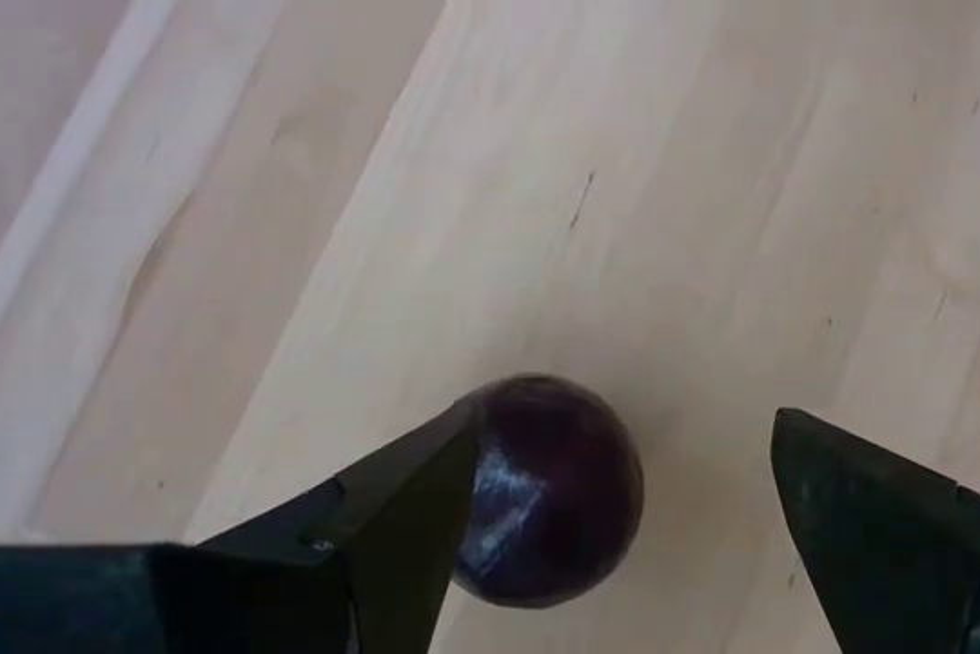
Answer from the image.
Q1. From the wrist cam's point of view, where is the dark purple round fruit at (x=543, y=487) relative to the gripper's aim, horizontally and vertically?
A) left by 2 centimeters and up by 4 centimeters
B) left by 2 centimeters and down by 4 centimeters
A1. B

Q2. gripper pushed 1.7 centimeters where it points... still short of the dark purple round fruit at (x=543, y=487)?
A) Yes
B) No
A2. A

